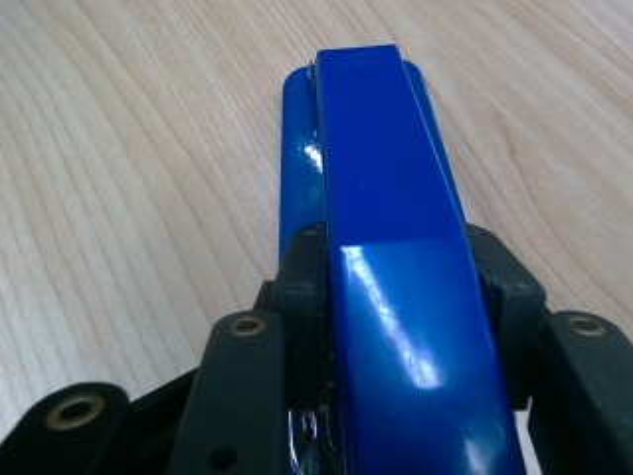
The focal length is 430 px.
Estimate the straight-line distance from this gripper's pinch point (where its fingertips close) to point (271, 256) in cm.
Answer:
4.0

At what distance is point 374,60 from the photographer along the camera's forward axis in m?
0.104

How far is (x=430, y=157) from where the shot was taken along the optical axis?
0.085 meters

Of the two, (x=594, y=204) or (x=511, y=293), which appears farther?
(x=594, y=204)

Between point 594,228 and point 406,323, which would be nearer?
point 406,323

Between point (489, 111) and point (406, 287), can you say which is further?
point (489, 111)

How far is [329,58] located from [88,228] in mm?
94

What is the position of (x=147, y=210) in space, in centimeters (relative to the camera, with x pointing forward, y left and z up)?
(14.4, 5.4, 0.9)

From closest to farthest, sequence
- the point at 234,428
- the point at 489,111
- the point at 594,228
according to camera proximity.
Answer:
the point at 234,428 < the point at 594,228 < the point at 489,111

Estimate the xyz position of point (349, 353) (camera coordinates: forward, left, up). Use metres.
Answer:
(0.068, -0.005, -0.018)

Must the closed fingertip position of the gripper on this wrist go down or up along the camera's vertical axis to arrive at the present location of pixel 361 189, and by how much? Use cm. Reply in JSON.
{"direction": "up", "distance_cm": 1.8}

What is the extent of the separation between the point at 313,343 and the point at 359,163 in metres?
0.036

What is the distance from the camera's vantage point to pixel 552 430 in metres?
0.063

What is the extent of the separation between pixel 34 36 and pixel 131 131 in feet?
0.218

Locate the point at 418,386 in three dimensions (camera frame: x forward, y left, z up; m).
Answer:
(0.064, -0.016, -0.023)

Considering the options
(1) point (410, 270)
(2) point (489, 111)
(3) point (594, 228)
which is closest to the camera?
(1) point (410, 270)

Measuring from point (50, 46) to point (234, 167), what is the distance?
9.6 cm

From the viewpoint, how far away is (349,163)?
86mm

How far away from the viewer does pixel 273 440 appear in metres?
0.050

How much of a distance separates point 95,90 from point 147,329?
0.096m

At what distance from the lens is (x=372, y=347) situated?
0.222 ft

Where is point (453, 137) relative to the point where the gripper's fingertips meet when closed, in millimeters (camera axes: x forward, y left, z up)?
(35, -29, 43)

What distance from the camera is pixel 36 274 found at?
139 millimetres

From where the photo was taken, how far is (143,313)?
0.428ft

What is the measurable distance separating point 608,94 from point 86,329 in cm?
19.1

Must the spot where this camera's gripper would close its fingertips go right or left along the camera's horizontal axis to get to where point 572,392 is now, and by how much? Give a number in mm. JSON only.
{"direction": "right", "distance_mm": 17}

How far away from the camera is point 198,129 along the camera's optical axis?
155 mm
